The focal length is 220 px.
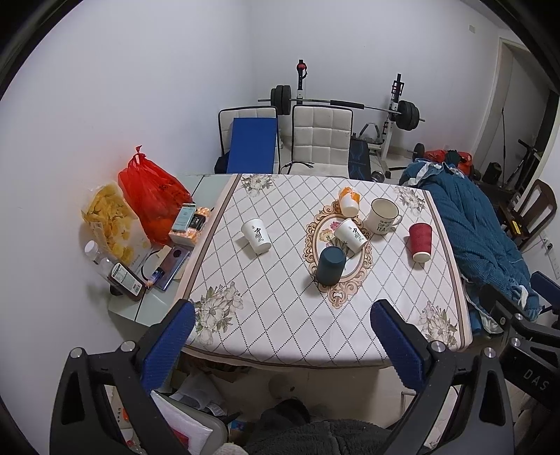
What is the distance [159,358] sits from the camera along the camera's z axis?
7.0 cm

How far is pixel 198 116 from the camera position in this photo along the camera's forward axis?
3.268ft

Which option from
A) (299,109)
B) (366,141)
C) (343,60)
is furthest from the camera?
(366,141)

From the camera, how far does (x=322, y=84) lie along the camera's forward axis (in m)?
1.82

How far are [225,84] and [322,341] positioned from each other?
159.8cm

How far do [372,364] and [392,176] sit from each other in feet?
6.89

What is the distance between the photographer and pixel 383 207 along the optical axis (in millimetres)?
620

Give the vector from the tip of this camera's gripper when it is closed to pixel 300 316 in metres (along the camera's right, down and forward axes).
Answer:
(0.047, 0.162, 0.377)

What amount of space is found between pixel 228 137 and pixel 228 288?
3.745 ft

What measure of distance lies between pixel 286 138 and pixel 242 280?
2122mm

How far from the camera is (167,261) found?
0.61 meters

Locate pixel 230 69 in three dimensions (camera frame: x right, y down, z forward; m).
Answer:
(-0.380, -1.247, 1.207)

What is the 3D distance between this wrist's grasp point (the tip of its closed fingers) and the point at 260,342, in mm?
404

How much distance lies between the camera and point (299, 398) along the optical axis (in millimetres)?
872

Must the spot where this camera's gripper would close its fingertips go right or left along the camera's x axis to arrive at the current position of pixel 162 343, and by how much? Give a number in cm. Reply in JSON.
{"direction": "left", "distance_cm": 5.1}

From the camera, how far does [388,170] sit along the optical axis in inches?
80.29

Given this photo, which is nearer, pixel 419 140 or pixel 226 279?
pixel 226 279

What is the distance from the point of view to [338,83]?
1779 mm

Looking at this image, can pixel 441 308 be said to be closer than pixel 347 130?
Yes

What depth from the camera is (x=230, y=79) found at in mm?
1262

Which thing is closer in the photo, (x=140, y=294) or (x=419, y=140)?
(x=140, y=294)

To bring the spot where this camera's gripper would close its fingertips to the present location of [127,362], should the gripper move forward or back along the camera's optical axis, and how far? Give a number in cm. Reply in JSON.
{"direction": "back", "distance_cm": 7.5}

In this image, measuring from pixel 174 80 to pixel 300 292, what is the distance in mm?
1020

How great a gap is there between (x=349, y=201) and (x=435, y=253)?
0.36 metres

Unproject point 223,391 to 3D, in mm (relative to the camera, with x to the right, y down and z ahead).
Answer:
(-313, 836, 915)

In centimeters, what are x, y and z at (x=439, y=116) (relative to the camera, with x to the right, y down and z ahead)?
(189.5, -145.6, 174.9)

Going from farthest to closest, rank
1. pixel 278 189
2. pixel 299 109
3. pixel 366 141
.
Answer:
1. pixel 366 141
2. pixel 299 109
3. pixel 278 189
